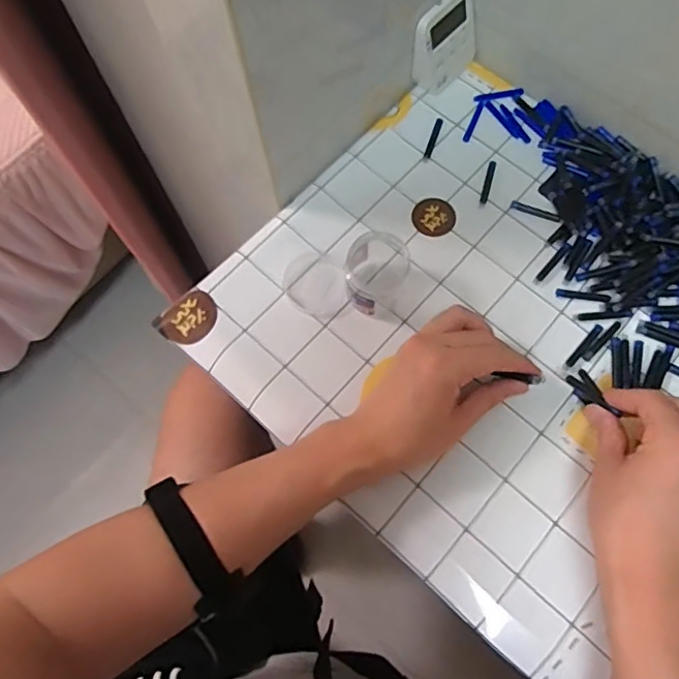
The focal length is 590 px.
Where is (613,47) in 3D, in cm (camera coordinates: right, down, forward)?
(25.3, -27.0, 52.2)

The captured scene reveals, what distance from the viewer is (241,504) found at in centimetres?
39.3

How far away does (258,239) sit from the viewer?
535mm

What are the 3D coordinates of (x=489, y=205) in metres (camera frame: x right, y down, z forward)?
(0.143, -0.128, 0.546)

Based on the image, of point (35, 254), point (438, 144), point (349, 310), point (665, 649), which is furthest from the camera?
point (35, 254)

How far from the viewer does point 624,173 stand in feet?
1.735

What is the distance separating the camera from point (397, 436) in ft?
1.366

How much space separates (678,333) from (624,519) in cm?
20.7

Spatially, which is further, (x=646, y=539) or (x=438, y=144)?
(x=438, y=144)

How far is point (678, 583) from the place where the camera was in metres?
0.347

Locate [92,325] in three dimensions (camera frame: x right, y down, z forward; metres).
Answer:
(-0.544, -0.036, 1.350)

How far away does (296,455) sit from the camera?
417mm

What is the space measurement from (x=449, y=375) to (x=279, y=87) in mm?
348

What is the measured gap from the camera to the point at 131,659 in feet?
1.264

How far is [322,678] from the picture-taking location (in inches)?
17.87

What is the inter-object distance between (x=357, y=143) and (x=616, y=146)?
244mm

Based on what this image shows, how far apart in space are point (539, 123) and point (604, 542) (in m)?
0.401

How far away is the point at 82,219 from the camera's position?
995 mm

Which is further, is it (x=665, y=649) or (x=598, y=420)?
(x=598, y=420)

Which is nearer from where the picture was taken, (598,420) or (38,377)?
(598,420)

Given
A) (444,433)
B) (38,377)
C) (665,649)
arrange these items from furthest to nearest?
(38,377) → (444,433) → (665,649)

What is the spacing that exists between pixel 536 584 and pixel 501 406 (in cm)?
13.4

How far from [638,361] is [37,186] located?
86.8 centimetres
